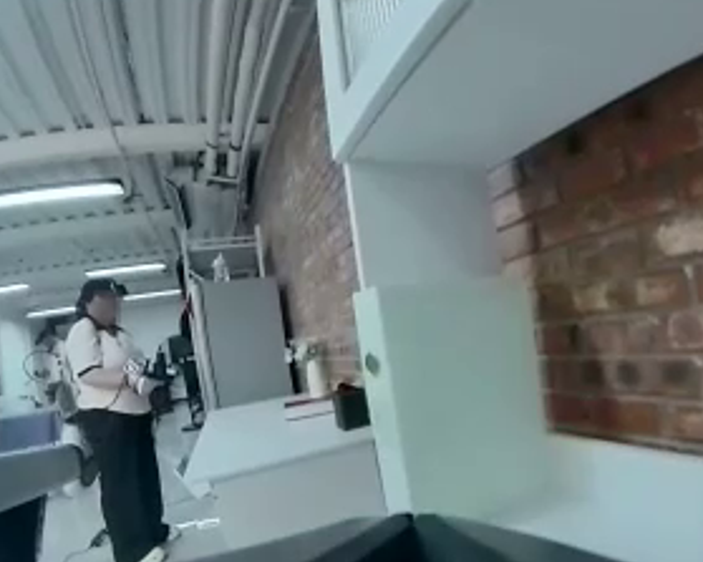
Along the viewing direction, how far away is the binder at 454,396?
427 mm

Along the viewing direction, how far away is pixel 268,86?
2315 mm

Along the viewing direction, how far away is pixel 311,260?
1926 mm

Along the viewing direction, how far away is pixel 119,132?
2891 mm

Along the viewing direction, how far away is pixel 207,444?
1238 mm

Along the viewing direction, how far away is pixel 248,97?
2248 mm

